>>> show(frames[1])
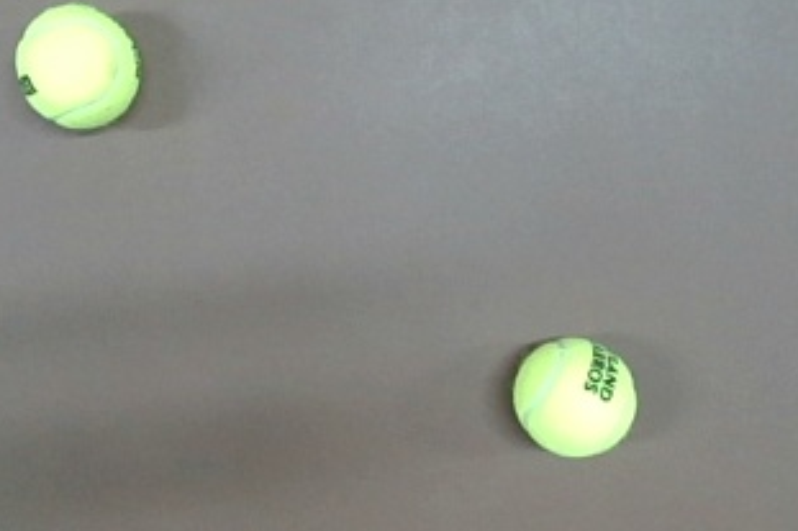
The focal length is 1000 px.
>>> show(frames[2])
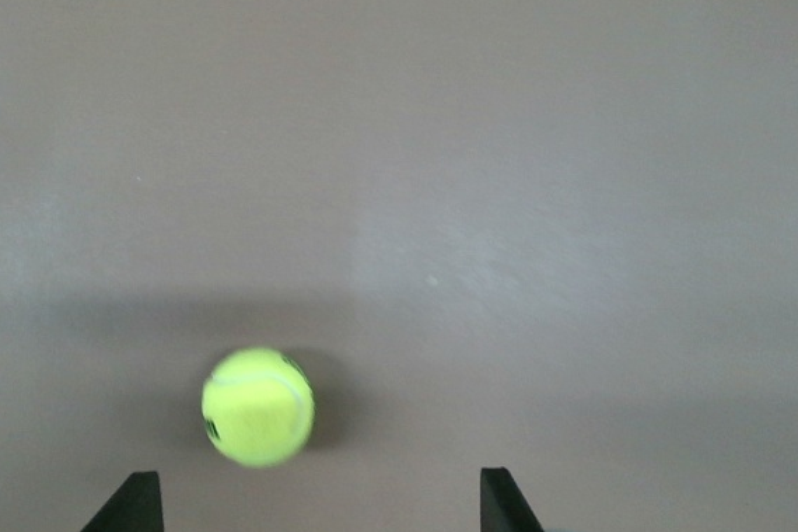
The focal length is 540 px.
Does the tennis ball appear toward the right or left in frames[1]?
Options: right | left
right
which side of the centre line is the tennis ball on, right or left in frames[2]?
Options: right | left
left
